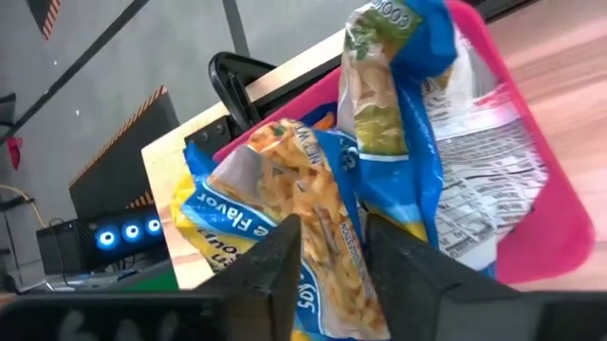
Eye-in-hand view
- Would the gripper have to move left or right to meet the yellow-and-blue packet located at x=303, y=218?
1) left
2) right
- 1
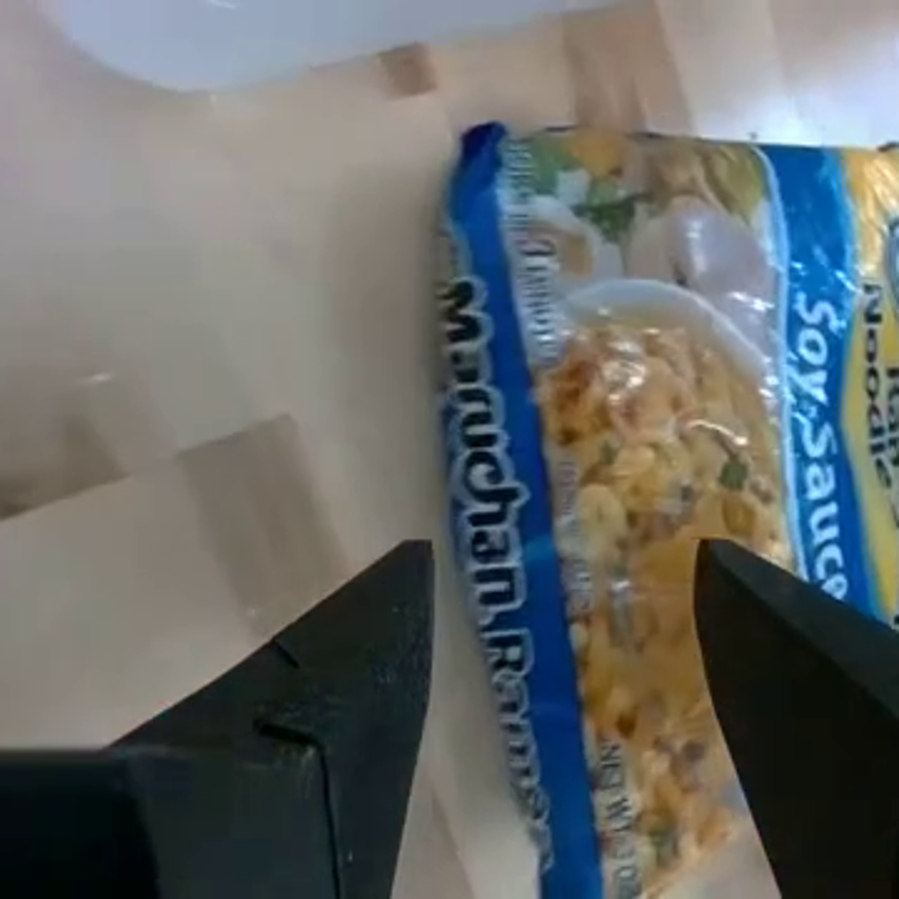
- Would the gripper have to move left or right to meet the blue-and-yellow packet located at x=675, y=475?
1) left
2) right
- 2
